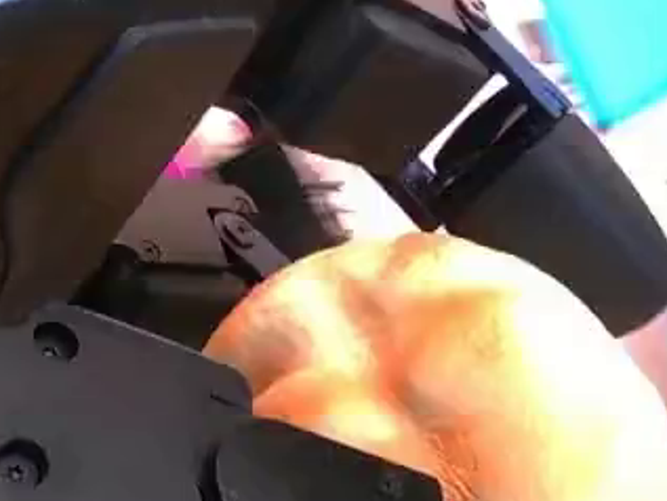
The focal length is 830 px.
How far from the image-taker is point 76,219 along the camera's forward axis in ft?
0.245

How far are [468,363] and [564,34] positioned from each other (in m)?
0.980

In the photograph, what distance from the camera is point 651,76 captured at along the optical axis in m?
1.023

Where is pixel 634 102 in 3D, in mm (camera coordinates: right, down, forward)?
(343, -167, 1023)

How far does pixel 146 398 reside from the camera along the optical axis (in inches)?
2.83

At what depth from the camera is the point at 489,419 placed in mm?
107

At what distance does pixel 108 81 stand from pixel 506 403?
66mm

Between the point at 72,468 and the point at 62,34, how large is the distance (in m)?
0.034

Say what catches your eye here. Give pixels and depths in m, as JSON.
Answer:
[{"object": "roll", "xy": [510, 413], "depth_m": 0.107}]

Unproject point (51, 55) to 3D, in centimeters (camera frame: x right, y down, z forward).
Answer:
(-2.1, -1.5, 6.3)

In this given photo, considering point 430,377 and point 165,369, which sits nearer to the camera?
point 165,369

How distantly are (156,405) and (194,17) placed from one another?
0.033m

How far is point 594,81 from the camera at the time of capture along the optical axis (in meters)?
1.021

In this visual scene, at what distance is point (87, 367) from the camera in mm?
70

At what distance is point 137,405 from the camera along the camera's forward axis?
0.071m

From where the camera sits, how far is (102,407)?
0.225 feet
